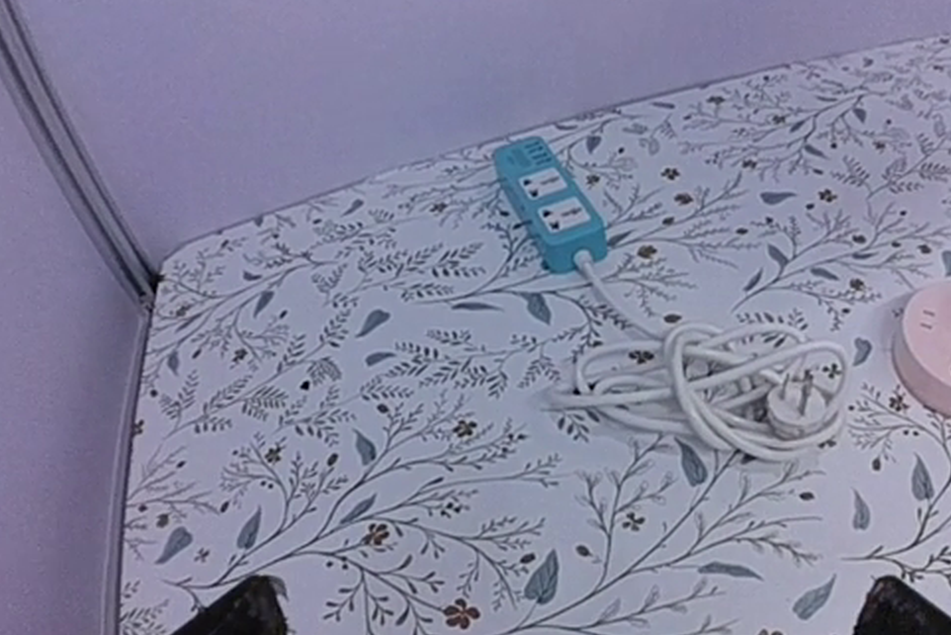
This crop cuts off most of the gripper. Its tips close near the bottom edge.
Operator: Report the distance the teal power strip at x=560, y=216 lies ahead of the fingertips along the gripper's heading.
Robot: 43.7 cm
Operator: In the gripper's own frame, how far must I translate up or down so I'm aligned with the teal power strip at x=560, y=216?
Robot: down 8.9 cm
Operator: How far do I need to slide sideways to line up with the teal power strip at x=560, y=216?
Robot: left 0.9 cm
